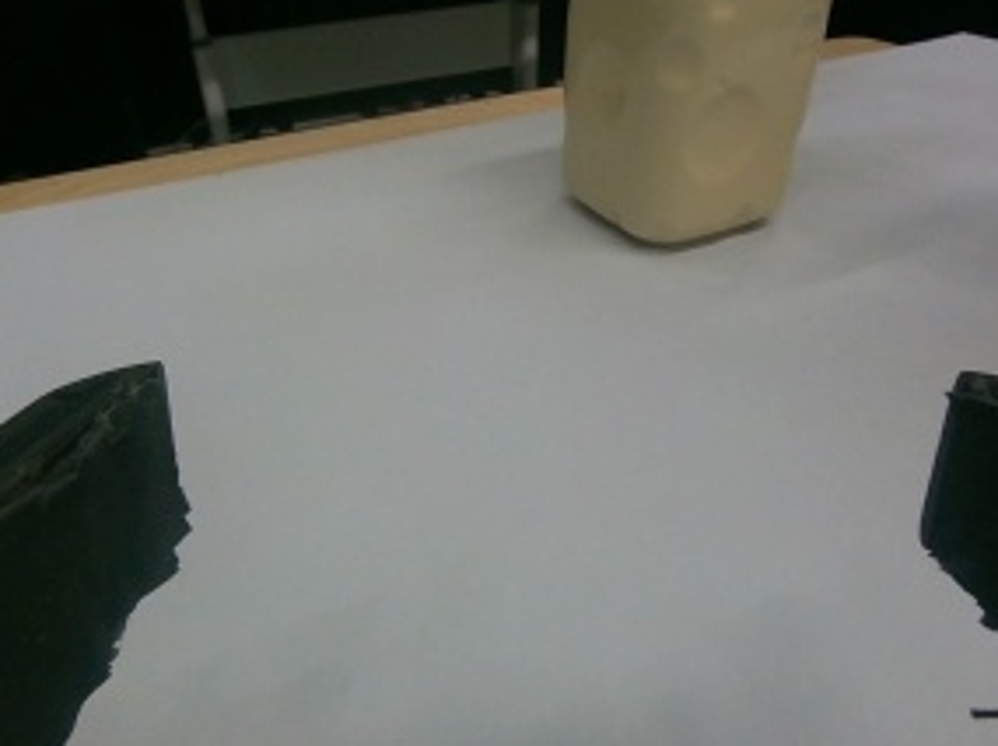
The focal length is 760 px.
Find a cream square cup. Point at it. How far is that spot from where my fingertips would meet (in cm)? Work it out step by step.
Where the fingertips would meet: pixel (544, 418), depth ≈ 11.4 cm
Cream square cup: pixel (695, 36), depth ≈ 27.2 cm
Ahead = object depth − fingertip depth = 27.2 − 11.4 = 15.8 cm
Right of the fingertips ≈ 6.7 cm
Down from the fingertips ≈ -12.6 cm
Distance = √(ahead² + right² + down²) = √(15.8² + 6.7² + (-12.6)²) = 21.3 cm
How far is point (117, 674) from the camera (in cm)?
17.3
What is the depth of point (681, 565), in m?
0.195
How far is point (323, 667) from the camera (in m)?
0.174
